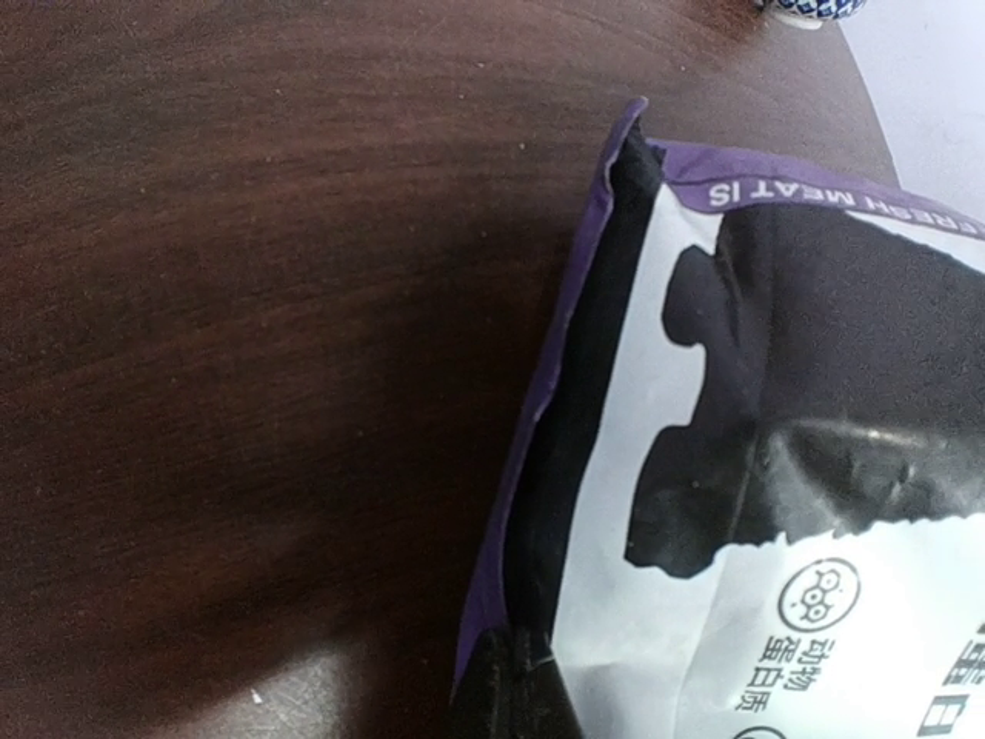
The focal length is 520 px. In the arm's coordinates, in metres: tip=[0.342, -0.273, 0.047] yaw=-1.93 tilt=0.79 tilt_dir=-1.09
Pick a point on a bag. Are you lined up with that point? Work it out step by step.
Bag: at (768, 464)
Where the gripper would land, going straight down: (429, 606)
Offset right in the image: about 0.026 m
Offset up in the image: about 0.038 m
Image right, in the arm's axes = (cos(yaw), sin(yaw)) = (cos(-1.93), sin(-1.93)) = (-0.352, -0.936)
Image up, in the arm's axes = (-sin(yaw), cos(yaw)) = (0.936, -0.352)
Move = offset right * image right + offset up * image up = 0.026 * (-0.352, -0.936) + 0.038 * (0.936, -0.352) = (0.026, -0.038) m
New position = tip + move = (0.342, -0.273) + (0.026, -0.038) = (0.368, -0.311) m
Distance to move = sqrt(0.026^2 + (-0.038)^2) = 0.046 m
Lined up (within 0.02 m)? 0.046 >= 0.02, so no
